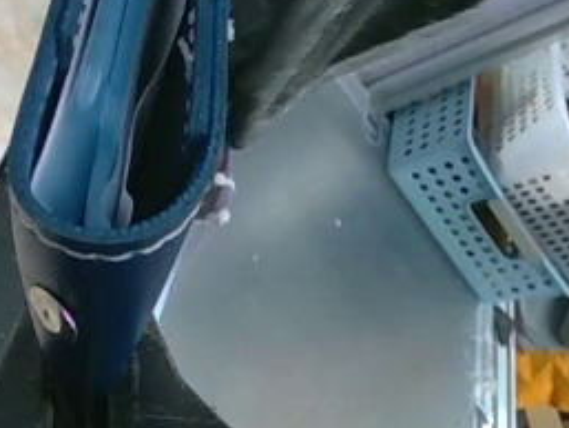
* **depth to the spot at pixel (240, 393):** 597 mm
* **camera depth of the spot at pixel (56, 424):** 93 mm
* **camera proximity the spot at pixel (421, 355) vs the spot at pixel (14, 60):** the spot at pixel (14, 60)
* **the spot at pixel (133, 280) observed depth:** 93 mm
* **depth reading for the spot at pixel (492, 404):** 943 mm
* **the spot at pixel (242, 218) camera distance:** 665 mm
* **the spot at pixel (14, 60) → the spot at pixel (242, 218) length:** 209 mm
